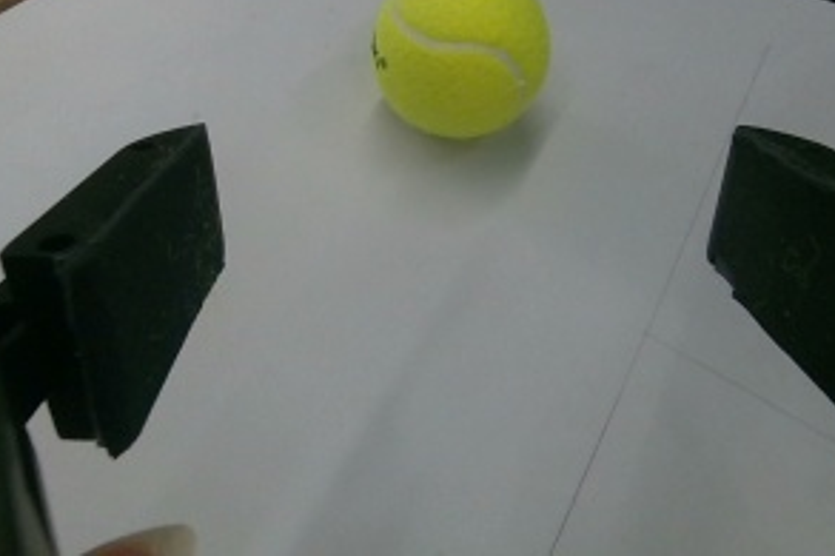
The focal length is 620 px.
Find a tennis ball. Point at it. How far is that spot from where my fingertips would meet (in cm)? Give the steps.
Where the fingertips would meet: at (453, 186), depth ≈ 10.8 cm
Tennis ball: at (463, 27), depth ≈ 20.3 cm
Ahead = object depth - fingertip depth = 20.3 - 10.8 = 9.5 cm
Right of the fingertips ≈ 0.7 cm
Down from the fingertips ≈ -5.7 cm
Distance = √(ahead² + right² + down²) = √(9.5² + 0.7² + (-5.7)²) = 11.1 cm
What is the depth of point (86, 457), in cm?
16.9
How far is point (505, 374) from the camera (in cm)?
19.5
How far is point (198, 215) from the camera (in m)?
0.094
